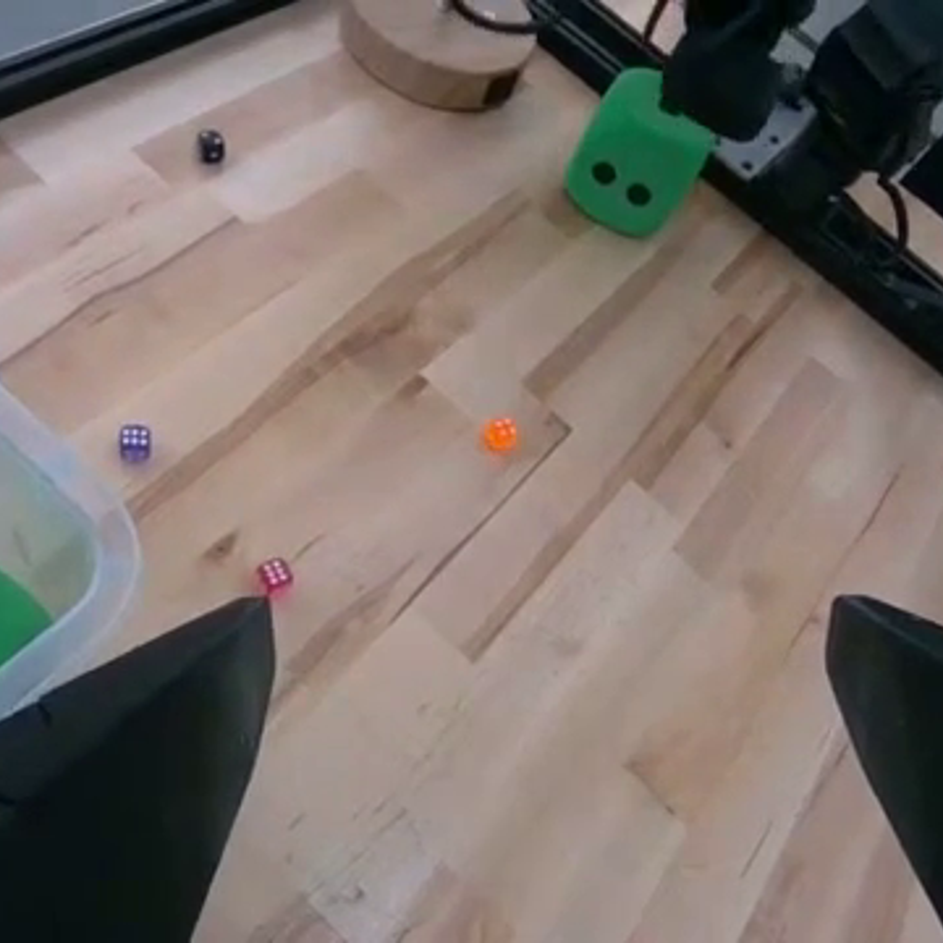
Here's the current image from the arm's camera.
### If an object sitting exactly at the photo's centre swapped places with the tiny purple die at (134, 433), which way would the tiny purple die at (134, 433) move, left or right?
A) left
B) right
B) right

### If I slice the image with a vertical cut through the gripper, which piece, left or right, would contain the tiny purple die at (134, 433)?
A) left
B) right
A) left

